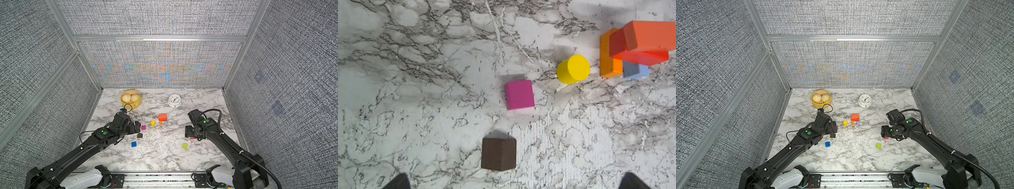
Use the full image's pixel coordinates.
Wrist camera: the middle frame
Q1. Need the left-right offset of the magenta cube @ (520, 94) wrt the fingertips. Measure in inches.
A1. Right 0.4 inches.

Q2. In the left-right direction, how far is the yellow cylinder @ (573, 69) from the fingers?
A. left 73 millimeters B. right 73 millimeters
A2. B

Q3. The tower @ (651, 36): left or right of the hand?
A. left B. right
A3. B

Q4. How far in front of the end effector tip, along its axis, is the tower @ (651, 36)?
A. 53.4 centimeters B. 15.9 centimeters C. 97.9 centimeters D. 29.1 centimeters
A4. B

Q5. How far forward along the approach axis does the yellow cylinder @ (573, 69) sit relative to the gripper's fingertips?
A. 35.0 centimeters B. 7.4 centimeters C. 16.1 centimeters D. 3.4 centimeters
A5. C

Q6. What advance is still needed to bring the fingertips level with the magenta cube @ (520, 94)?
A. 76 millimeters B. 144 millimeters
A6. B

